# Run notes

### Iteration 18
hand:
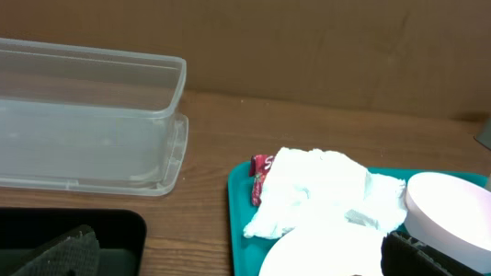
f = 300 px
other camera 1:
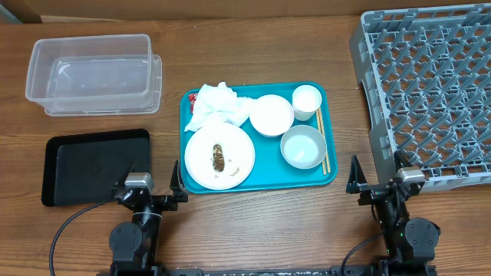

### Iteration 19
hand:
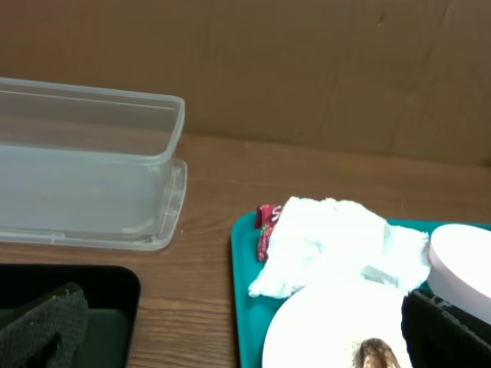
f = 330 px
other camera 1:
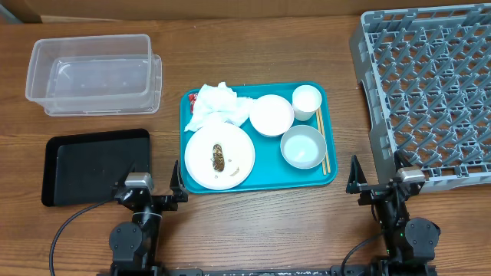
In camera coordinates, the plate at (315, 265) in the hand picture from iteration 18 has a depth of 27 cm.
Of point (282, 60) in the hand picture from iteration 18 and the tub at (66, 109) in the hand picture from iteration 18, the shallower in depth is the tub at (66, 109) in the hand picture from iteration 18.
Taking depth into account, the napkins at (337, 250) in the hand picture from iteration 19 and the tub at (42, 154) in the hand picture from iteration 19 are 28 cm apart.
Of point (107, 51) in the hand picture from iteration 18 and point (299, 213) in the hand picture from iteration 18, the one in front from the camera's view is point (299, 213) in the hand picture from iteration 18.
